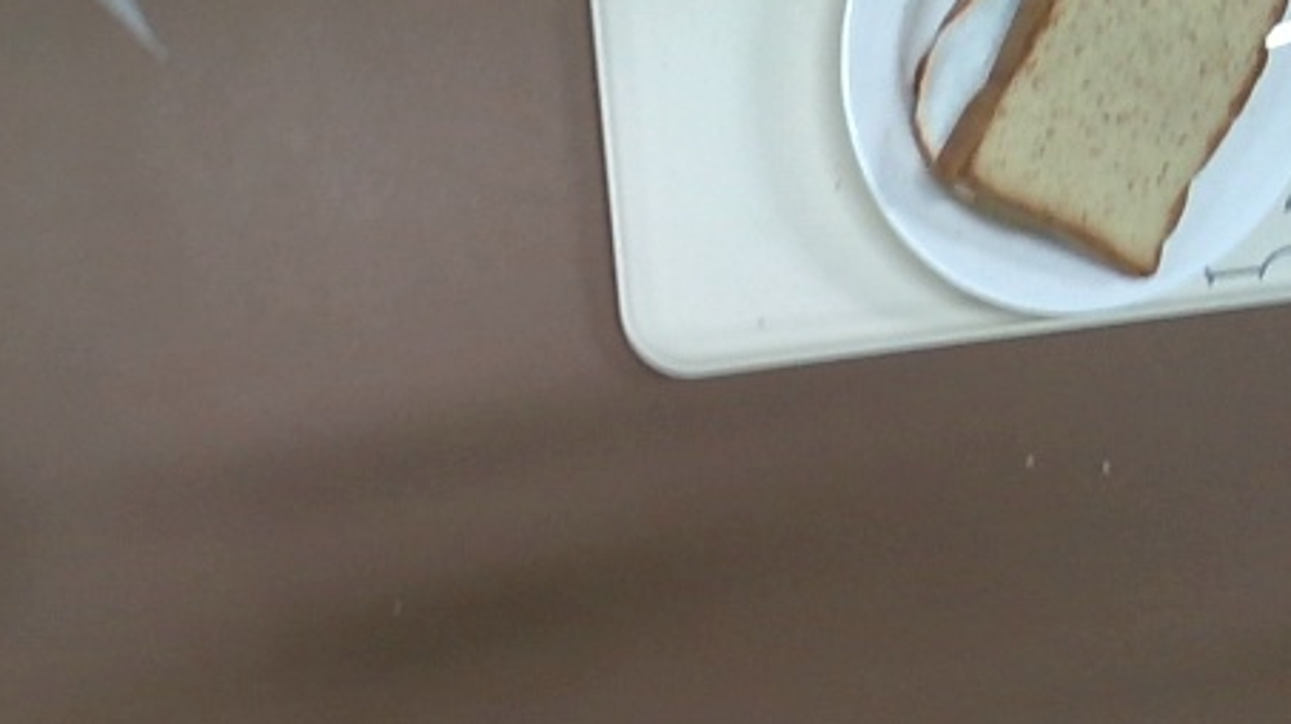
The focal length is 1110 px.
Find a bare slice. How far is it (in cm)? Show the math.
Location: (1132, 58)
Opposite edges: (1023, 3), (1234, 115)
Span in pixels = √((1234 - 1023)² + (115 - 3)²) = 239 px
Real span ≈ 10.2 cm
Depth = focal length × real span / span in pixels = 1110 × 10.2 / 239 = 47.4 cm
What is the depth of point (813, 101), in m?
0.497
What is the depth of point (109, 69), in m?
0.471
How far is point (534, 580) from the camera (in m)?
0.535
